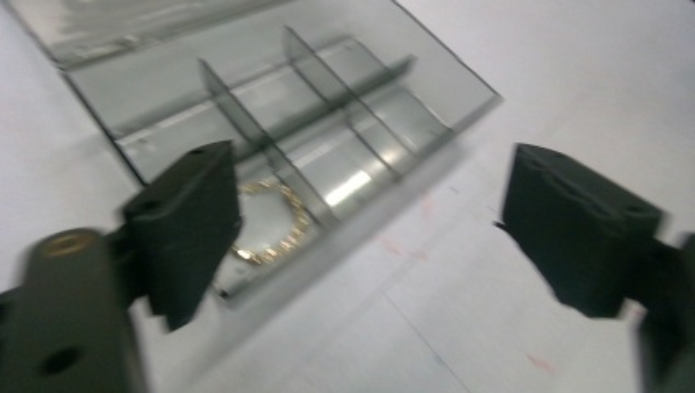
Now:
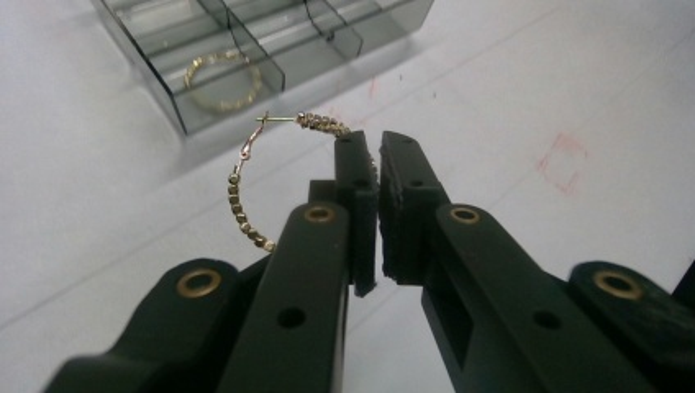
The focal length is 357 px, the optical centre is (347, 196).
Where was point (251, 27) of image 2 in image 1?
[286, 143]
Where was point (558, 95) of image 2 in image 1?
hidden
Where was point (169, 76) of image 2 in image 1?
hidden
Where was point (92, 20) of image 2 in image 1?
[98, 146]
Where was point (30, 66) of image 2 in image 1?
[24, 220]
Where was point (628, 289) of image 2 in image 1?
on the gripper
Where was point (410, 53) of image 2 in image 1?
[461, 158]
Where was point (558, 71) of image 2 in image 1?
[607, 163]
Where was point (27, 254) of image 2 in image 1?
out of view
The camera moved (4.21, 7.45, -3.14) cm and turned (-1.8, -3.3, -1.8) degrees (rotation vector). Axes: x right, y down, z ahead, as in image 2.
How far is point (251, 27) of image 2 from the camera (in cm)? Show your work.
Same point in image 1: (286, 143)
Lens distortion: small
Corrected for the turn = (286, 143) rotated by (1.8, 3.3, 1.8) degrees = (309, 130)
Shift in y = 130 − 27 = 103 px
Pixels from centre = 130 − 196 = -66 px
Depth = (focal length × move down − pixels from centre × move ahead) / shift = (357 × 7.45 − (-66) × (-3.14)) / 103 = (2659.65 − 207.24) / 103 = 2452.41 / 103 = 23.8 cm
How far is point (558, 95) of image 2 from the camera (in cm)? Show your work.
Same point in image 1: hidden, so can't triangulate
Depth ≈ 27.1 cm
